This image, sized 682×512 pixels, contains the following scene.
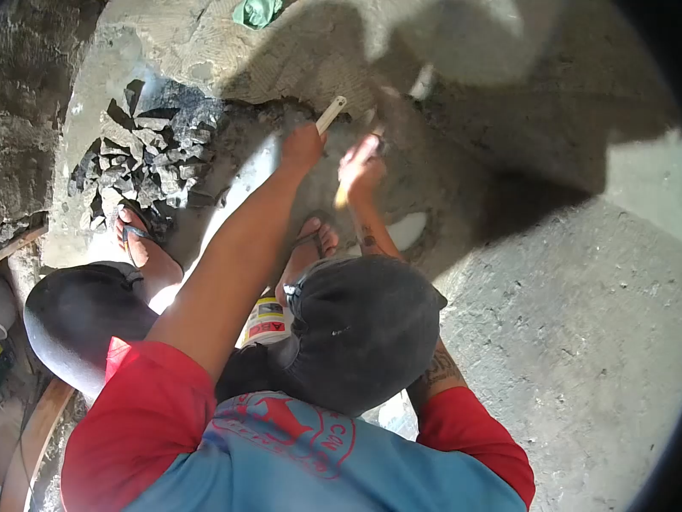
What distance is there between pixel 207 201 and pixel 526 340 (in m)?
0.908

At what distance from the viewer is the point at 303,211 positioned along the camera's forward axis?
0.652 metres

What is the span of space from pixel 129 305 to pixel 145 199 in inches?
16.23

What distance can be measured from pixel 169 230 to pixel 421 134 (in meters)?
0.699

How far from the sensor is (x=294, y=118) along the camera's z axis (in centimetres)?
57.5

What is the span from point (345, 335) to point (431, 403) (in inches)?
6.93

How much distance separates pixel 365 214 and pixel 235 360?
335mm

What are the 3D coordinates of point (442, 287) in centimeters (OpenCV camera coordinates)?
(35.1, 10.4, 85.1)

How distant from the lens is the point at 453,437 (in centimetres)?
22.0

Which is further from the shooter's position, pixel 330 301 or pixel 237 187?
pixel 237 187

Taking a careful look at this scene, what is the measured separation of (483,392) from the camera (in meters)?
0.616

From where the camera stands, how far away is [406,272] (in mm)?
209

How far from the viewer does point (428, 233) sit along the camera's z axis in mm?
781

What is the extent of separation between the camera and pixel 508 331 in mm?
616

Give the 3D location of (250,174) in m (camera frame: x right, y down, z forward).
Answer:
(-0.213, -0.200, 0.586)

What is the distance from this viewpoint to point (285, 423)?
23.1 centimetres

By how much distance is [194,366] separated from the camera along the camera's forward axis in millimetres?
155

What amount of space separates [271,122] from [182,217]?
319mm

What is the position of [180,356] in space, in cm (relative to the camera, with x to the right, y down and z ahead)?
(-11.2, 7.1, 15.0)
